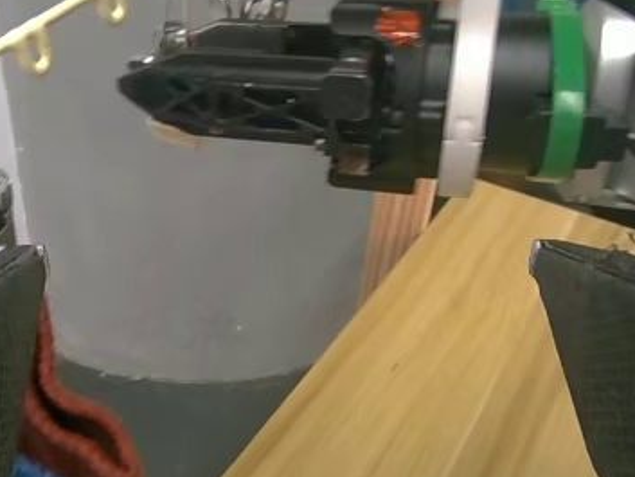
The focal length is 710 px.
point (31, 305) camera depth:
9.4 centimeters
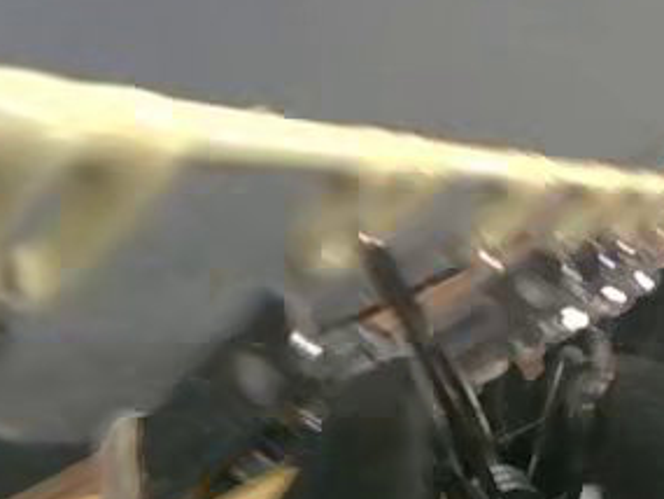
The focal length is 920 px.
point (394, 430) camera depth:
8.4 centimeters
